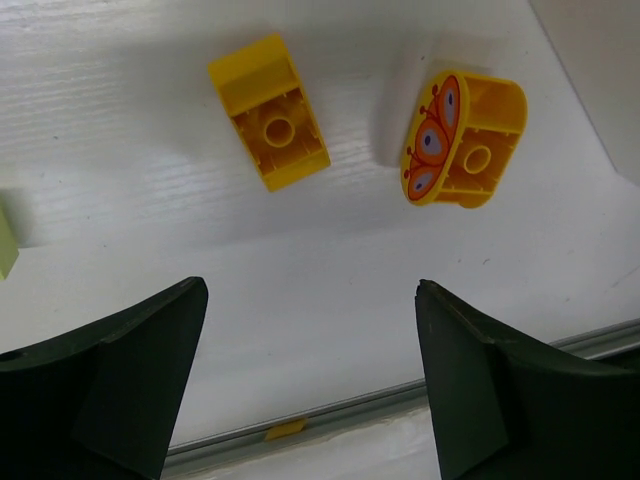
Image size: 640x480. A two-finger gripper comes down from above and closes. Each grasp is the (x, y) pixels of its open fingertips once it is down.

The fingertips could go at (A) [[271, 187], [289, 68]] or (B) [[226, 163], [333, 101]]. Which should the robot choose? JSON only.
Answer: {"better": "B", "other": "finger_hits_object"}

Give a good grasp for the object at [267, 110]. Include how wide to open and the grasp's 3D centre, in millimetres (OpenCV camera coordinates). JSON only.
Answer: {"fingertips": [[215, 140], [327, 88]], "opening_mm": 54, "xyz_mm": [-22, -57, 173]}

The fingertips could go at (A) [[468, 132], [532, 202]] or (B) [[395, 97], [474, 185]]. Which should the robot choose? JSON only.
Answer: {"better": "B", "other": "finger_hits_object"}

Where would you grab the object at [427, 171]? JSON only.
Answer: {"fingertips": [[445, 205], [467, 28]]}

